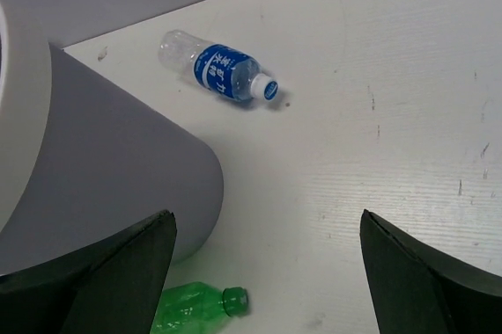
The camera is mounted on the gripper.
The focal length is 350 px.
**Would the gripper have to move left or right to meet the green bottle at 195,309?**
Left.

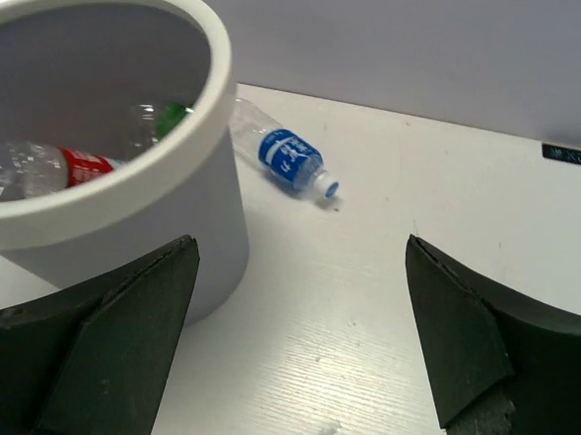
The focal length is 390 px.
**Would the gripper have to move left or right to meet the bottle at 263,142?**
Left.

